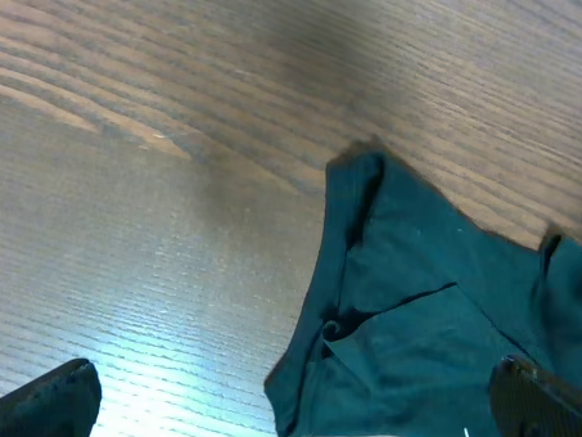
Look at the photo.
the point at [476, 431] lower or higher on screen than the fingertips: lower
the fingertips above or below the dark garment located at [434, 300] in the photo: below
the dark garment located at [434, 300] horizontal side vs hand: right
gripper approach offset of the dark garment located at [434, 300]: 17.8 cm
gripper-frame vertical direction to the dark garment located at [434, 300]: down
